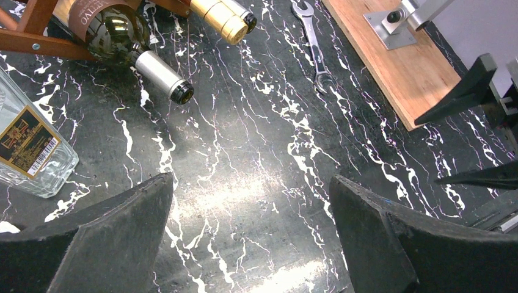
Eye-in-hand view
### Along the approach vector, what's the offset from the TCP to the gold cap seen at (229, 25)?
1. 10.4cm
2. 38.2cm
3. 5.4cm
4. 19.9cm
4

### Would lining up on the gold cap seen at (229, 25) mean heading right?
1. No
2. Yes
1

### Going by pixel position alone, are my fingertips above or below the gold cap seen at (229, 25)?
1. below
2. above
1

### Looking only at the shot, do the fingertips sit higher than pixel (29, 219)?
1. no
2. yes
2

